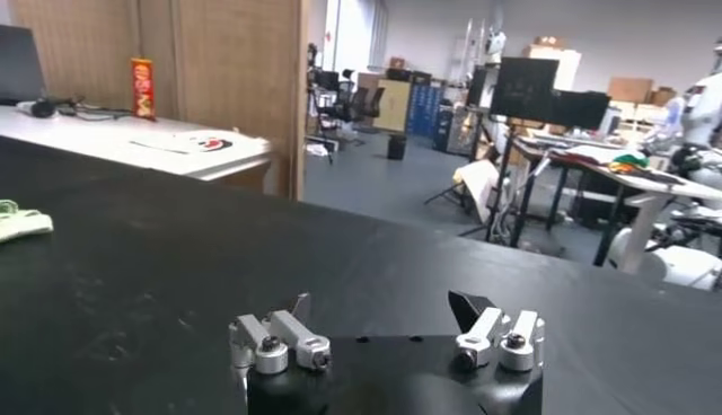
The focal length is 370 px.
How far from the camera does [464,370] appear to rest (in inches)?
5.78

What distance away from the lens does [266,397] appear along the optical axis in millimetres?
134

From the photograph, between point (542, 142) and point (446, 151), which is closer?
point (542, 142)

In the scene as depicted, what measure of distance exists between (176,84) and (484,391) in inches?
67.42

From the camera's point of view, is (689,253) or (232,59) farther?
(689,253)

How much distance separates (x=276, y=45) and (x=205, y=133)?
552mm

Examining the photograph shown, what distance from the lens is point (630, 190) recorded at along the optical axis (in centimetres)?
207.9

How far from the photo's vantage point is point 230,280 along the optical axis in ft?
1.40

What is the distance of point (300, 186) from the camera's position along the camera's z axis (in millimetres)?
1194

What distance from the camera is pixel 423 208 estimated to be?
11.112ft

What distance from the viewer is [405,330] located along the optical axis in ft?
1.23

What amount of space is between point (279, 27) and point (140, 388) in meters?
1.46

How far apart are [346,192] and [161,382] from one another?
130.13 inches

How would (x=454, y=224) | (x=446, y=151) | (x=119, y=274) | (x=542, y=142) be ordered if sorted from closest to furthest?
(x=119, y=274) → (x=542, y=142) → (x=454, y=224) → (x=446, y=151)

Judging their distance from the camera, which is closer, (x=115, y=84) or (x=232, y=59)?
(x=232, y=59)

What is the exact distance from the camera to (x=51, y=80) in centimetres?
166.7

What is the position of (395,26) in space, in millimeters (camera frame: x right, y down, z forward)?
(589, -3436, 6815)

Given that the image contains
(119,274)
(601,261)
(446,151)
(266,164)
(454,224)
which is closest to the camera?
(119,274)

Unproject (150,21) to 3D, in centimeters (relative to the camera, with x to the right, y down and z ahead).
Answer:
(-93.5, -83.8, 161.4)

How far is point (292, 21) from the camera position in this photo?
1.43 meters

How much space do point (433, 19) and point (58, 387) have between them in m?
7.46

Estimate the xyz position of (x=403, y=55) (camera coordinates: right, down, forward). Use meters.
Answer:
(0.743, -2.929, 6.905)

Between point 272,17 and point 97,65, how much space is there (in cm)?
93.7
